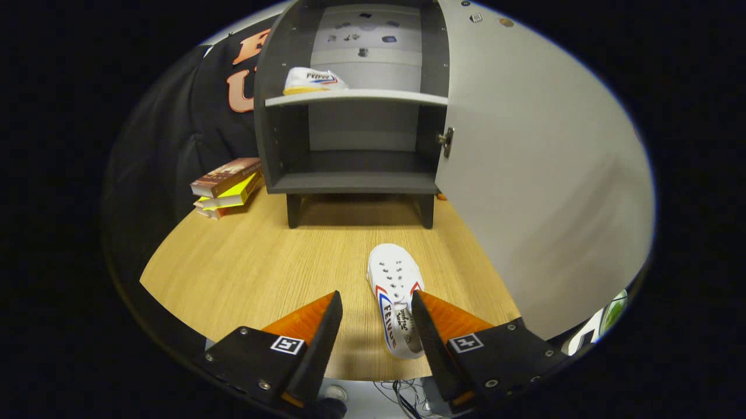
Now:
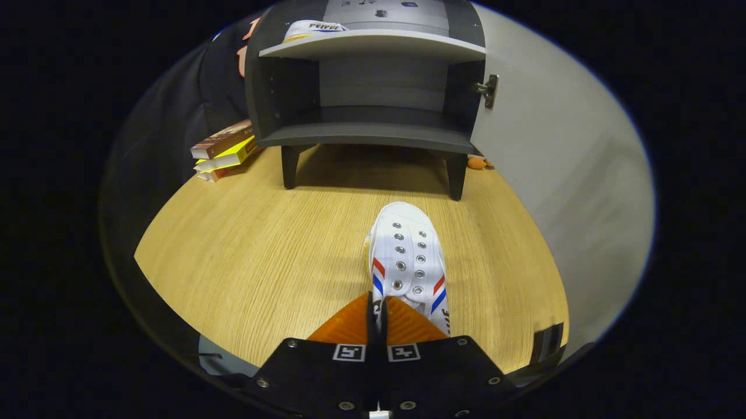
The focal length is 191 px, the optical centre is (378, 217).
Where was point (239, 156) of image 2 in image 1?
[242, 197]
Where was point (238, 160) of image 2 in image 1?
[241, 201]
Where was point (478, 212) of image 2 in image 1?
[447, 235]
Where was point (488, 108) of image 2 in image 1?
[446, 158]
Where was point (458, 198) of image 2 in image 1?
[430, 227]
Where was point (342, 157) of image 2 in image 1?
[332, 198]
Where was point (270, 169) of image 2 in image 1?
[270, 210]
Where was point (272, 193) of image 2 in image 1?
[278, 232]
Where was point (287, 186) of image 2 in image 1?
[291, 226]
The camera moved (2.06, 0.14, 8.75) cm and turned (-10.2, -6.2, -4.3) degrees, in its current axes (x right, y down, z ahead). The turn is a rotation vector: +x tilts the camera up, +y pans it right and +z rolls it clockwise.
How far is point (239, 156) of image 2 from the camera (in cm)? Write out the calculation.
Same point in image 1: (242, 197)
Lens distortion: too large to triangulate
Depth by eye ≈ 33.8 cm
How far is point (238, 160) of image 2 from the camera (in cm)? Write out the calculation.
Same point in image 1: (241, 201)
Lens distortion: too large to triangulate
Depth by eye ≈ 33.8 cm
